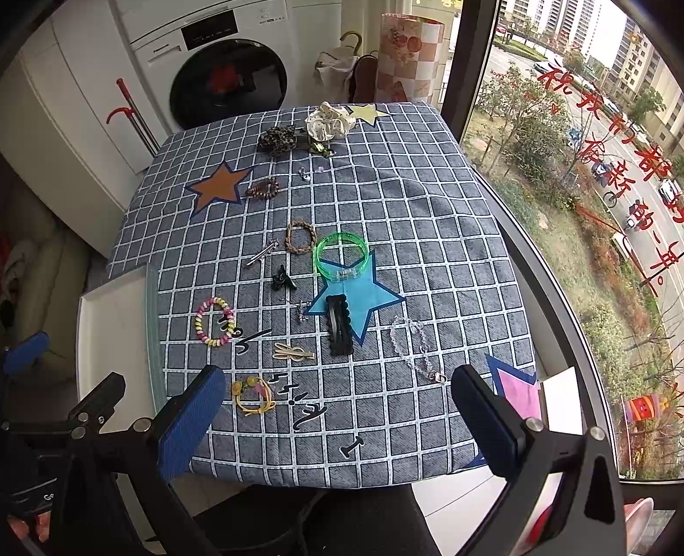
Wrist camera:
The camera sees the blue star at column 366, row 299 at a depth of 366 mm.
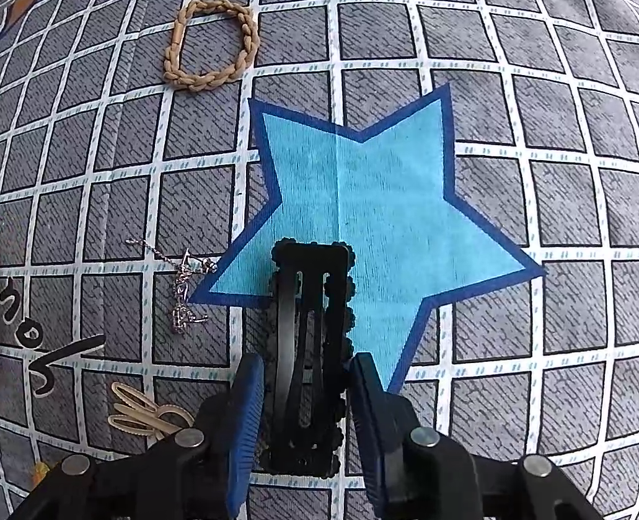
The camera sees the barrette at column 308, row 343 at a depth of 123 mm.
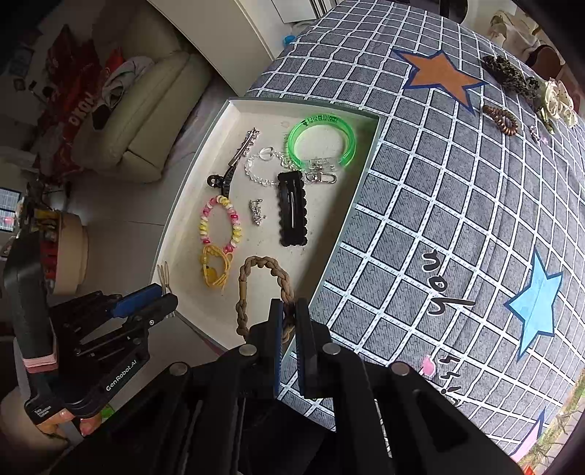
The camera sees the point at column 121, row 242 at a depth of 1234 mm.
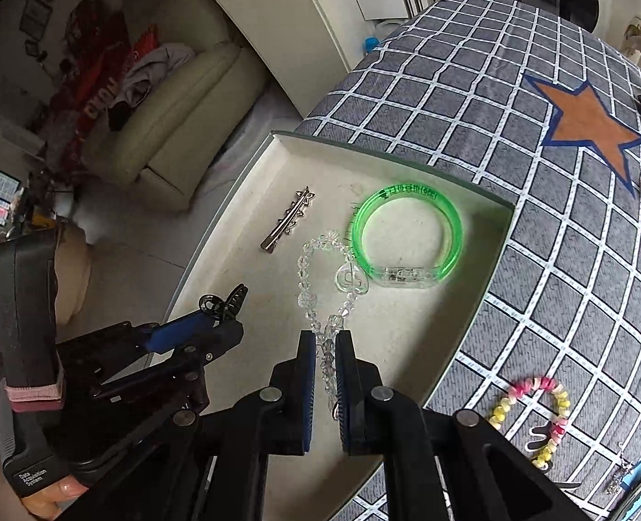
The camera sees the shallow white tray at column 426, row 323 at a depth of 172 mm.
